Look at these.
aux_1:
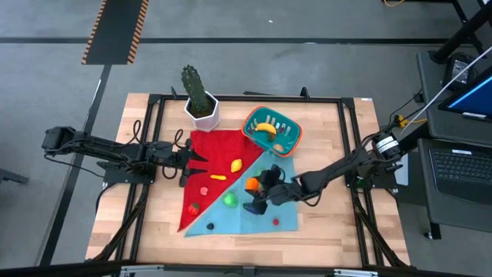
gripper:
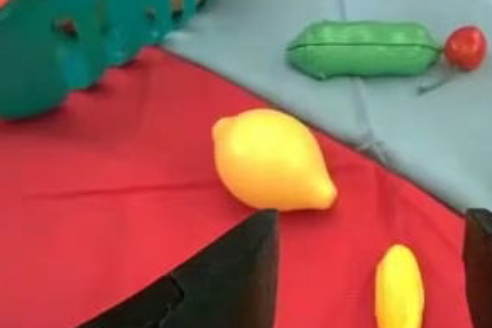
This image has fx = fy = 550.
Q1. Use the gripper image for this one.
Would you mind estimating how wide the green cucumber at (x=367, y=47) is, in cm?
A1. 3.2 centimetres.

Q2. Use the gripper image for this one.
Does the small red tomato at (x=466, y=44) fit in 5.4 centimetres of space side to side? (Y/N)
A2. Y.

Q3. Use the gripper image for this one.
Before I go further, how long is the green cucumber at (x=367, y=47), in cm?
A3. 8.8 centimetres.

